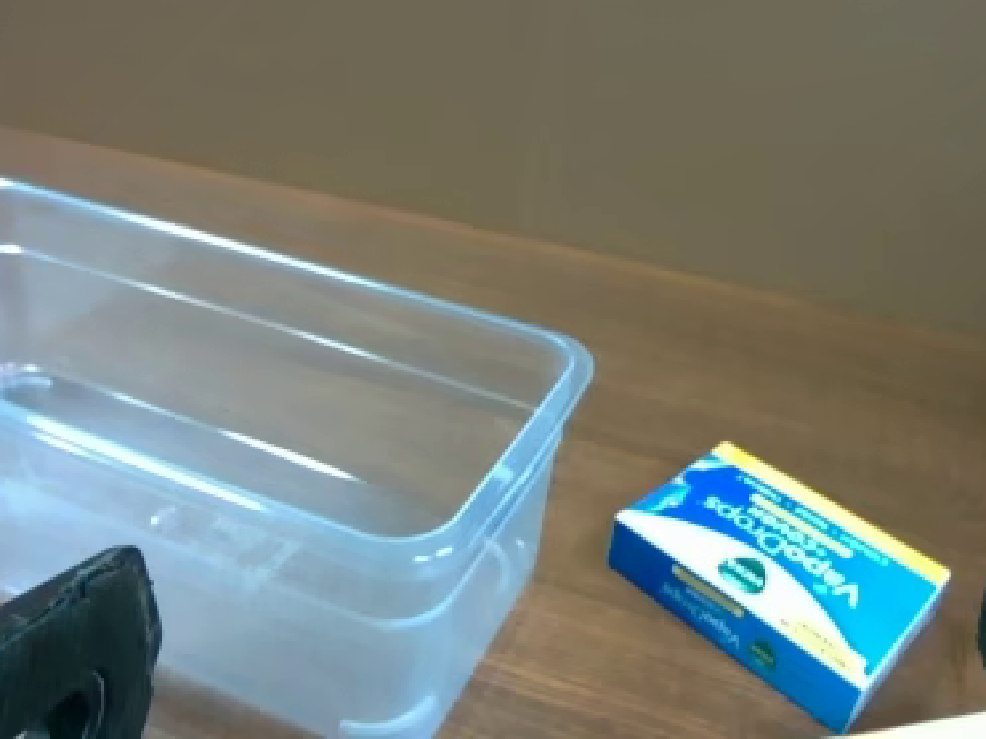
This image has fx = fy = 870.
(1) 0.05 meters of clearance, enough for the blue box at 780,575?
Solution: no
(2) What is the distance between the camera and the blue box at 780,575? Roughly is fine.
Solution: 33 centimeters from the camera.
